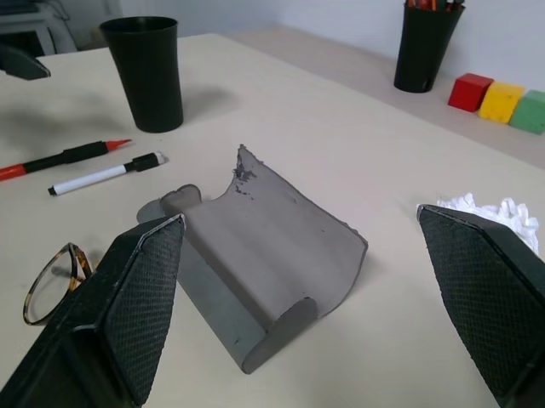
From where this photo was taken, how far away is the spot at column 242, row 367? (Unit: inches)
7.4 in
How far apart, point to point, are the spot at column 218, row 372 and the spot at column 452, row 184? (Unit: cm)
28.4 cm
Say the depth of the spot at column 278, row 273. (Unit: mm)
246 mm
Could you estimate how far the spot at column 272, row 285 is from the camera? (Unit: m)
0.238 m
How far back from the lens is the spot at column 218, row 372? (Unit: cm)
19.1 cm
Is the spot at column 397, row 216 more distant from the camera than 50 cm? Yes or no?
no
